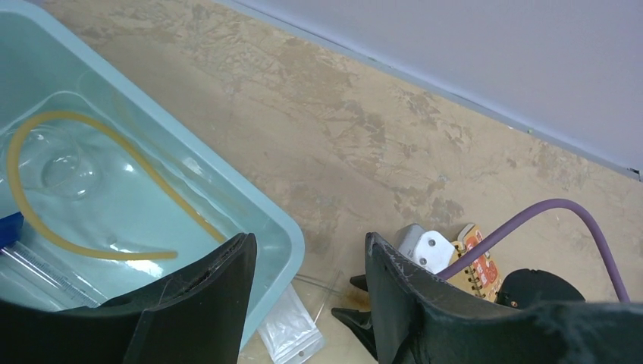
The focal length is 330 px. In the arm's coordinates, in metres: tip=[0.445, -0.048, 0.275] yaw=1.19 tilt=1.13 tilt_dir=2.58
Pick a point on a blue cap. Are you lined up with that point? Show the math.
Blue cap: at (12, 221)
Spot straight below the gripper: (241, 259)
Offset right in the picture ~ -0.207 m
Offset up in the picture ~ 0.028 m
Picture right, in the arm's axes = (cos(yaw), sin(yaw)) = (cos(1.19), sin(1.19)) = (0.372, 0.928)
Picture up, in the arm's axes = (-sin(yaw), cos(yaw)) = (-0.928, 0.372)
Move = offset right * picture right + offset up * picture up = -0.207 * (0.372, 0.928) + 0.028 * (-0.928, 0.372) = (-0.103, -0.182) m
Goal = tip + move = (0.445, -0.048) + (-0.103, -0.182) = (0.342, -0.230) m
Length of the move = sqrt((-0.103)**2 + (-0.182)**2) = 0.209 m
Lined up (within 0.02 m)? 0.209 >= 0.02, so no
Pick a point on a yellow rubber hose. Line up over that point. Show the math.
Yellow rubber hose: at (114, 255)
Spot straight below the gripper: (241, 259)
Offset right in the picture ~ -0.128 m
Offset up in the picture ~ 0.000 m
Picture right, in the arm's axes = (cos(yaw), sin(yaw)) = (cos(1.19), sin(1.19)) = (0.372, 0.928)
Picture up, in the arm's axes = (-sin(yaw), cos(yaw)) = (-0.928, 0.372)
Move = offset right * picture right + offset up * picture up = -0.128 * (0.372, 0.928) + 0.000 * (-0.928, 0.372) = (-0.048, -0.119) m
Goal = tip + move = (0.445, -0.048) + (-0.048, -0.119) = (0.397, -0.167) m
Length of the move = sqrt((-0.048)**2 + (-0.119)**2) = 0.128 m
Already lined up (within 0.02 m)? 0.128 >= 0.02, so no
